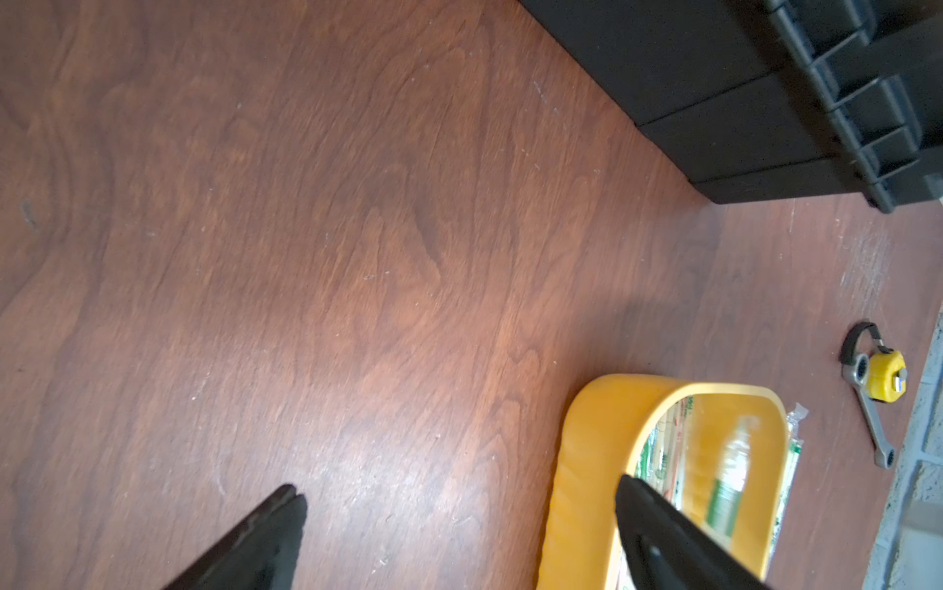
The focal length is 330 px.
Query: What is the two-direction offset between the gripper axis and the black toolbox at (x=787, y=97) in cm?
Result: right: 15.8 centimeters, then up: 9.8 centimeters
Query: How big is the sideways gap from the hand to the shallow yellow plastic tray at (x=617, y=408), and which way in cm?
Result: right: 8.9 centimeters
